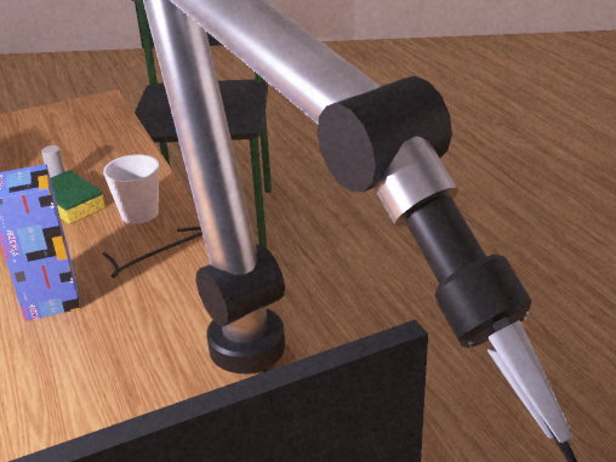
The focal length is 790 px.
Of the cup located at x=136, y=193 and the box located at x=33, y=241, which sits deeper in the scene?
The cup
Of the sponge located at x=75, y=197 and the spot at pixel x=400, y=215, which sits deeper in the scene?
The sponge located at x=75, y=197
Of the spot at pixel x=120, y=215 and the spot at pixel x=569, y=435, which sits deeper in the scene?
The spot at pixel x=120, y=215
Of the spot at pixel x=194, y=233 and the spot at pixel x=433, y=448, which sits deeper in the scene?
The spot at pixel x=433, y=448
Of the spot at pixel x=177, y=0 and the spot at pixel x=278, y=324, which sits deeper in the scene?
The spot at pixel x=278, y=324
